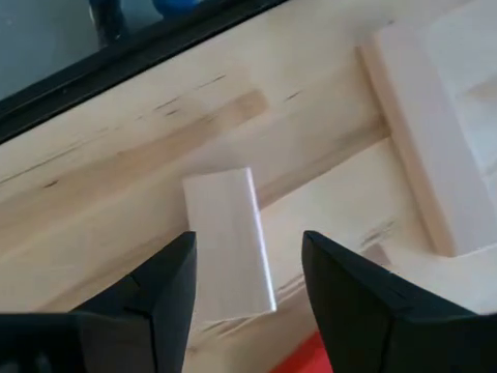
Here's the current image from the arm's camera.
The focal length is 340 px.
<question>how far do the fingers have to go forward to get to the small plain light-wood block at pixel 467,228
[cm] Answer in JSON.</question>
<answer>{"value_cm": 4.6}</answer>
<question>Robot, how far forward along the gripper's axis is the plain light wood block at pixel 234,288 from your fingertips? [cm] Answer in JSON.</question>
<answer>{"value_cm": 2.5}</answer>
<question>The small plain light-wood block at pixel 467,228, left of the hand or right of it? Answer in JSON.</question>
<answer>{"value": "right"}</answer>
